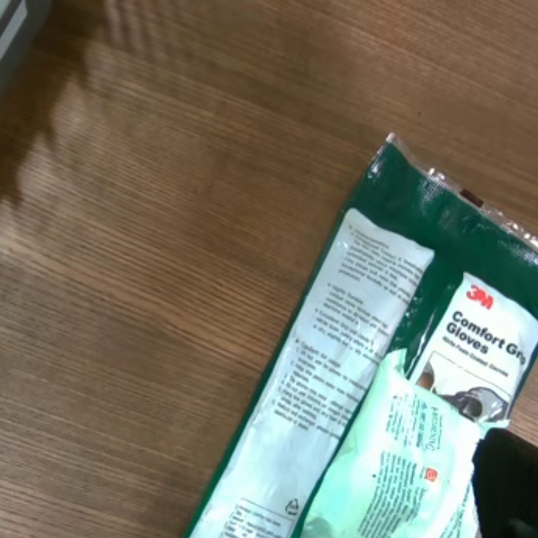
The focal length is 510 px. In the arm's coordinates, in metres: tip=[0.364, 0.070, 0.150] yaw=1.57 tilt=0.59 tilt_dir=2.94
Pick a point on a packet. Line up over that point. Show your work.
Packet: at (431, 273)
Where the gripper would land: (166, 388)
Error right in the image ~ 0.138 m
Error up in the image ~ 0.061 m
Image right, in the arm's axes = (cos(yaw), sin(yaw)) = (cos(1.57), sin(1.57)) = (0.001, 1.000)
Image up, in the arm's axes = (-sin(yaw), cos(yaw)) = (-1.000, 0.001)
Move = error right * image right + error up * image up = 0.138 * (0.001, 1.000) + 0.061 * (-1.000, 0.001) = (-0.061, 0.138) m
Goal = tip + move = (0.364, 0.070) + (-0.061, 0.138) = (0.303, 0.208) m
Distance to move = sqrt((-0.061)**2 + 0.138**2) = 0.151 m
Lined up before the move (within 0.02 m)? 0.151 >= 0.02, so no
